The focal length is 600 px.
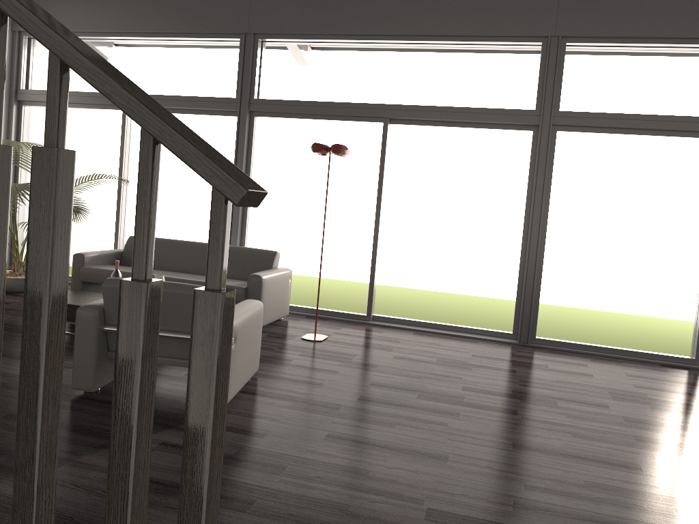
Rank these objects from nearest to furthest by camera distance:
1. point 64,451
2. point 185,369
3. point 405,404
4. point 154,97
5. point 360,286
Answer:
point 64,451, point 405,404, point 185,369, point 154,97, point 360,286

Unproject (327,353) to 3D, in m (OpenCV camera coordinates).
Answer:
(-0.18, 0.97, 5.08)

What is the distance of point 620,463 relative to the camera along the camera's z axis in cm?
325

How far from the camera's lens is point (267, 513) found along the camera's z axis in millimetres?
2425

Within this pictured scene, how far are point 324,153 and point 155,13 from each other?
3035mm

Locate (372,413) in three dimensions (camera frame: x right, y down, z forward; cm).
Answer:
(14, 107, 370)

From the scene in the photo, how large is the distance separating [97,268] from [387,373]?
323 cm

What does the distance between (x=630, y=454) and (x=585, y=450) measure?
25cm

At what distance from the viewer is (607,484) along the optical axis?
9.75ft

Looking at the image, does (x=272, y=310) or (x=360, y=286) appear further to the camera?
(x=360, y=286)

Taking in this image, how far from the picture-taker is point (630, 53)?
24.6 feet

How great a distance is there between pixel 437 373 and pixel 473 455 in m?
1.56

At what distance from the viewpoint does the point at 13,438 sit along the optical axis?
292cm

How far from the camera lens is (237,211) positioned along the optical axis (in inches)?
270

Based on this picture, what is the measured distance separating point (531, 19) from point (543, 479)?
4.57 meters

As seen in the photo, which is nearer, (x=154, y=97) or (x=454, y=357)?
(x=454, y=357)

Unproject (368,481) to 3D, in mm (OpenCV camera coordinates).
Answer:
(89, 1117, 2783)

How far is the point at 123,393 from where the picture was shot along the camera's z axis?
0.84 m

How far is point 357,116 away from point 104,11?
338cm

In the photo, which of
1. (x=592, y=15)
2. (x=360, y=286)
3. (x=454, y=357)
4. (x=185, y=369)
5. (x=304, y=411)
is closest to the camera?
(x=304, y=411)

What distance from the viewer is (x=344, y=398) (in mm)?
3938

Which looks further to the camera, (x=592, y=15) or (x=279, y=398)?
(x=592, y=15)

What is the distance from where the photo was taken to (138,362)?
2.75 ft
